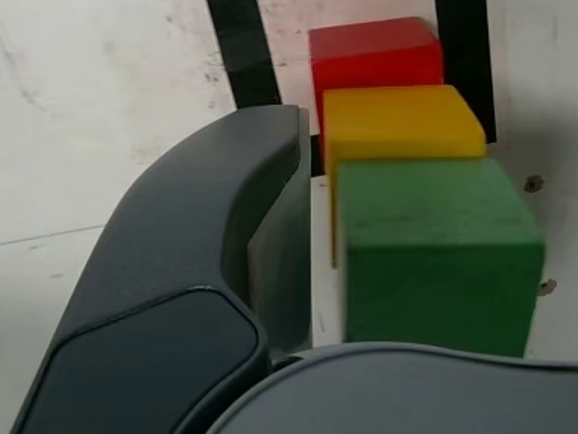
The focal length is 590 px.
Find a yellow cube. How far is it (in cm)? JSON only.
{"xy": [369, 111], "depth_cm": 16.5}
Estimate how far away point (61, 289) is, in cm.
27.4
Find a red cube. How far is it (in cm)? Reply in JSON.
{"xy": [381, 53], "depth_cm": 18.1}
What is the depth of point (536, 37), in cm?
21.6
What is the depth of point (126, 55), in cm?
22.1
